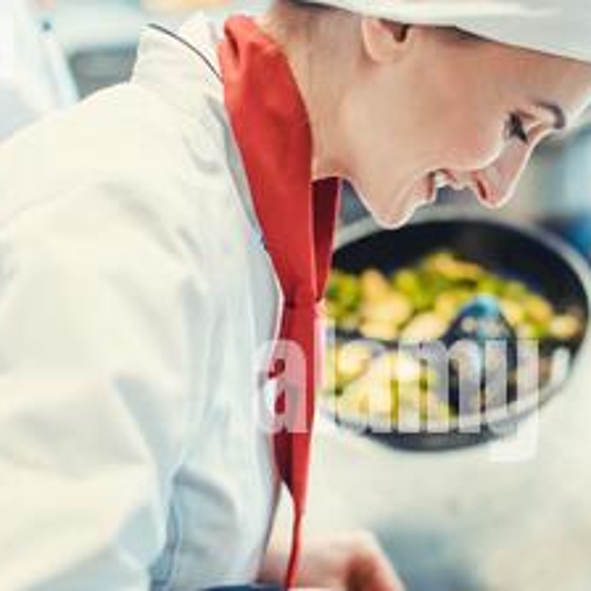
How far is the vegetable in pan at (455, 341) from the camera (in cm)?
143.5
